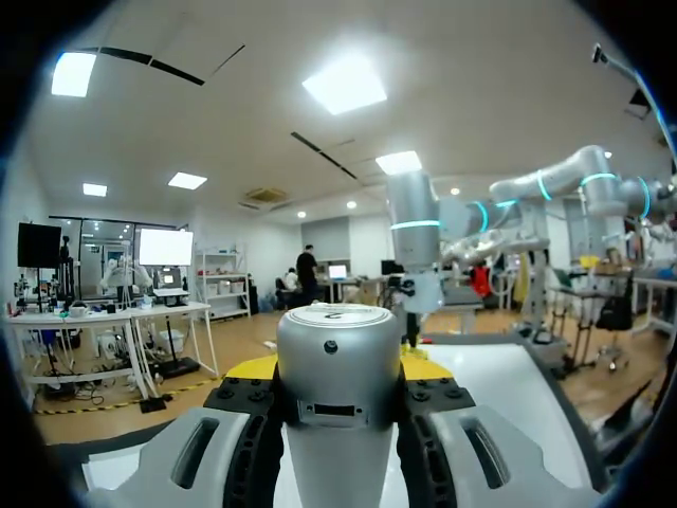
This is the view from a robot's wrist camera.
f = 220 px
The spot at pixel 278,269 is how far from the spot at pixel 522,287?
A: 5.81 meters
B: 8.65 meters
A
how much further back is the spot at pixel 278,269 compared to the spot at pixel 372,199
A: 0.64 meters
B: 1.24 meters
B
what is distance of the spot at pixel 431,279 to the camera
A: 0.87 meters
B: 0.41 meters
B
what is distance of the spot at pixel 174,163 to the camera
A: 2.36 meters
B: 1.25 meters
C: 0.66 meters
A
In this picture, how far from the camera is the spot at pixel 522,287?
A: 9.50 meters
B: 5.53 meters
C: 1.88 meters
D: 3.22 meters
D
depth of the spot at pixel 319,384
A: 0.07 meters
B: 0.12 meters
A
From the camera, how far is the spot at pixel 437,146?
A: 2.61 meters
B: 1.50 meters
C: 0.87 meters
A
